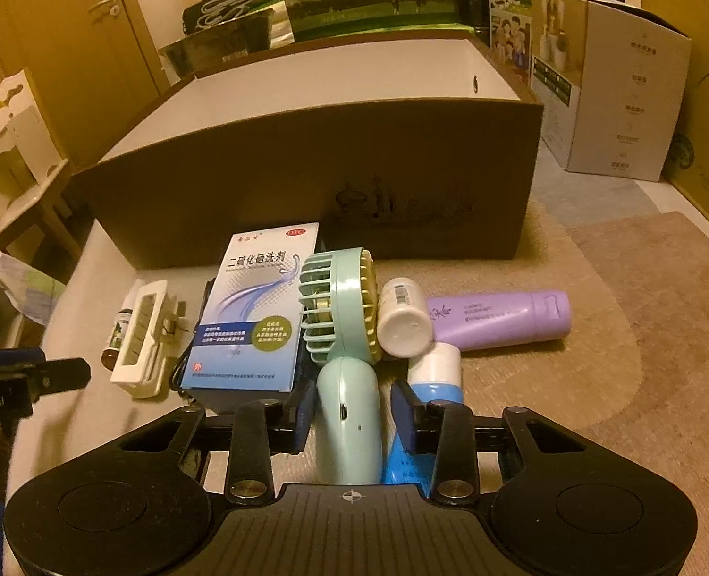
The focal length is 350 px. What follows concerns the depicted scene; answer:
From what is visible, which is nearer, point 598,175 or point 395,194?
point 395,194

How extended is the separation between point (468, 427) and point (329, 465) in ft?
0.29

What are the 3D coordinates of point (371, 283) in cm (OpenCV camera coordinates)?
(0.8, -0.2, 17.3)

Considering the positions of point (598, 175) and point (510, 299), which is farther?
point (598, 175)

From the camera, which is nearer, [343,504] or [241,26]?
[343,504]

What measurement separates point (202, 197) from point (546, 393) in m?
0.25

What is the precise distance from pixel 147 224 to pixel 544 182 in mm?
353

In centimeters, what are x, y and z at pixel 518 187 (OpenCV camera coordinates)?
(9.8, -6.1, 19.0)

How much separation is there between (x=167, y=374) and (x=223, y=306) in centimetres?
7.1

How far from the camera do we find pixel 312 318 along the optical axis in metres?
0.17

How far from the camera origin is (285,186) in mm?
211

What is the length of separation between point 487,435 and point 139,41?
1.94m

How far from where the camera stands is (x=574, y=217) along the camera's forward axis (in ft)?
0.84

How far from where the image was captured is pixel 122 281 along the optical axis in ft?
0.96

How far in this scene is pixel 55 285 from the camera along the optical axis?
58.9 centimetres

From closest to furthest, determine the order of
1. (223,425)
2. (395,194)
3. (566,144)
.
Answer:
1. (223,425)
2. (395,194)
3. (566,144)

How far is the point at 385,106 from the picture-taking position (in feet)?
0.54

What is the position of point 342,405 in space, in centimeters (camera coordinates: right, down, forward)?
(-0.5, 5.3, 15.3)

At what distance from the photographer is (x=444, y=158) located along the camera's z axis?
184 millimetres

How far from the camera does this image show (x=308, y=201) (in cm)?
21.9

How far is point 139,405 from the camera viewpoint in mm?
204

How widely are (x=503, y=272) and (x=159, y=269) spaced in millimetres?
291

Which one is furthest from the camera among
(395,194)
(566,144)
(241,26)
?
(241,26)
